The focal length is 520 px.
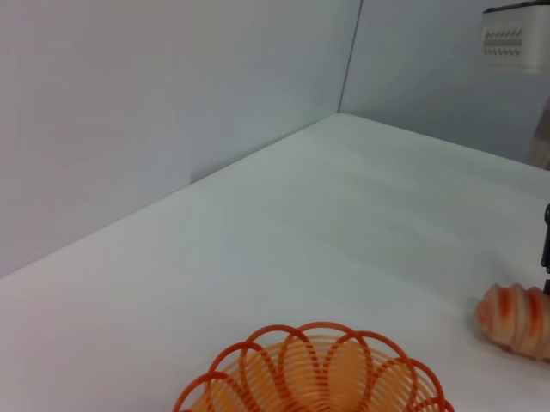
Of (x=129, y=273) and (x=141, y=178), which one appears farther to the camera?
(x=141, y=178)

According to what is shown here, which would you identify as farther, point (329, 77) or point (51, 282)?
point (329, 77)

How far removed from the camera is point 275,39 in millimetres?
601

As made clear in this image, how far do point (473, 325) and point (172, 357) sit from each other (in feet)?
0.767

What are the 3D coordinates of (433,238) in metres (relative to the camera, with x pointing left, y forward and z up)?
(-0.165, 0.528, -0.030)

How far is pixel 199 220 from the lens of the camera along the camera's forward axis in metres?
0.506

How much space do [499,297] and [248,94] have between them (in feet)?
1.131

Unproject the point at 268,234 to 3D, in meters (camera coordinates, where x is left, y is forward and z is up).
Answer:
(0.001, 0.497, -0.025)

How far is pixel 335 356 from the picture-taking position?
32.4 centimetres

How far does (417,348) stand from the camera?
1.257ft

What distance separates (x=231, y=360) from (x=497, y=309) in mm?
195

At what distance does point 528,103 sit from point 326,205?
386 mm

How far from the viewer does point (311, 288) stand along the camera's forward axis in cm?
43.0

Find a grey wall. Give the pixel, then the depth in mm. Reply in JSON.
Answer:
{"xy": [173, 103], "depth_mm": 490}

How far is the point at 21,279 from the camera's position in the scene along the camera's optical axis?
1.314 ft

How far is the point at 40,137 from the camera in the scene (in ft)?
1.251

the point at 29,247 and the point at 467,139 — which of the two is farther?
the point at 467,139

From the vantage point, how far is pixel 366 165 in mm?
673
